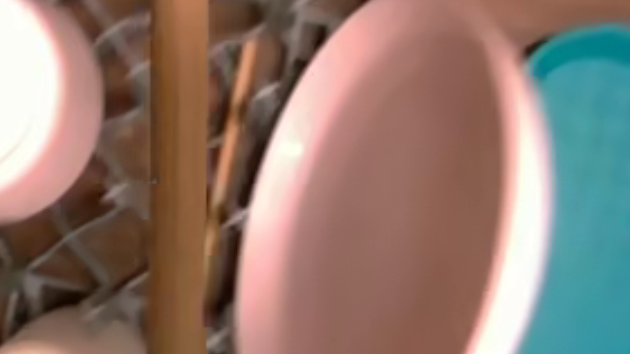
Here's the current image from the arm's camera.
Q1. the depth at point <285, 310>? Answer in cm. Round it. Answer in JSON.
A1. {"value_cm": 33}

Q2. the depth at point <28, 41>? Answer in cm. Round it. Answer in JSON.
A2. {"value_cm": 29}

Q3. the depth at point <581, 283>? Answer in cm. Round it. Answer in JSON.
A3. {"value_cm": 41}

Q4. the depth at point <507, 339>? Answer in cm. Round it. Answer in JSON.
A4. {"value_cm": 21}

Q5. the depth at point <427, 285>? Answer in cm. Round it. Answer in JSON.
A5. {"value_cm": 25}

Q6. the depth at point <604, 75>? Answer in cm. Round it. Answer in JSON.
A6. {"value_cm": 42}

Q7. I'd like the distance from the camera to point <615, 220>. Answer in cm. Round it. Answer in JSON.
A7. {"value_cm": 42}

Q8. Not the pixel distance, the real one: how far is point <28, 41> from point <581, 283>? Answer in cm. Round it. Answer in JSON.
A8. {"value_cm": 31}

